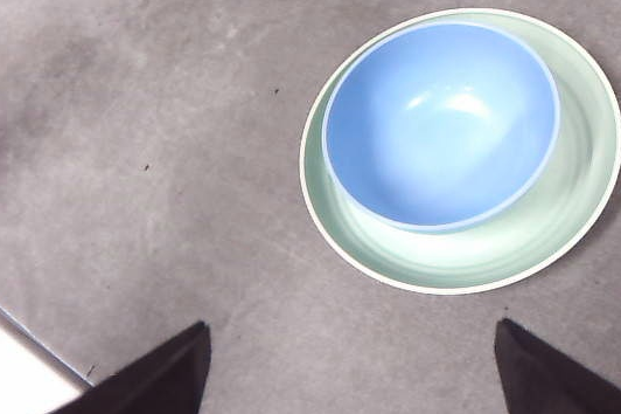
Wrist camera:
Q: Between the green plate at column 492, row 254 and the image centre, which has the larger pixel x-coordinate, the object or the centre?
A: The object.
Q: Moving the green plate at column 492, row 254 the least distance sideways to touch a side border, which border, right or left, would it touch?
A: Right.
